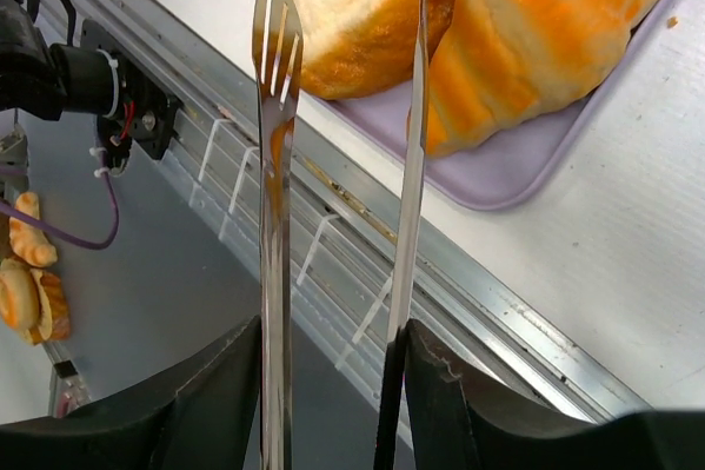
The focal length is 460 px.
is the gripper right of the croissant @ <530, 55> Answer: no
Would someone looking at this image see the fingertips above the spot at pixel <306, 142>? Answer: no
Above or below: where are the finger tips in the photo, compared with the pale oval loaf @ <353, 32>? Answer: below
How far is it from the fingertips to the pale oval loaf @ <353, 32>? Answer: 15.7 cm
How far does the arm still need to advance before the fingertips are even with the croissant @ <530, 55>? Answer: 10.7 cm
